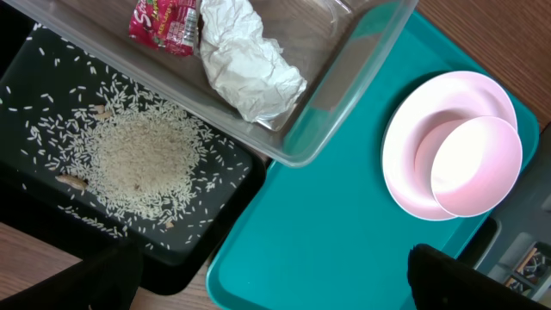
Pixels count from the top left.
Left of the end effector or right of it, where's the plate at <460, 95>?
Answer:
Right
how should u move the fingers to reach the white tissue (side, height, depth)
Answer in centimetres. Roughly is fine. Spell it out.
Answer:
Left: two centimetres, up: two centimetres, forward: nineteen centimetres
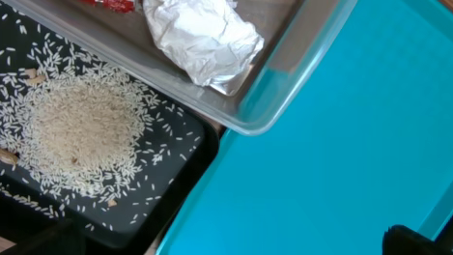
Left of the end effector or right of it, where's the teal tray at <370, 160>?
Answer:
Right
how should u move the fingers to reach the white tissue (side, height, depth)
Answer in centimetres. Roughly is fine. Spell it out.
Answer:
Left: two centimetres, up: two centimetres, forward: nineteen centimetres
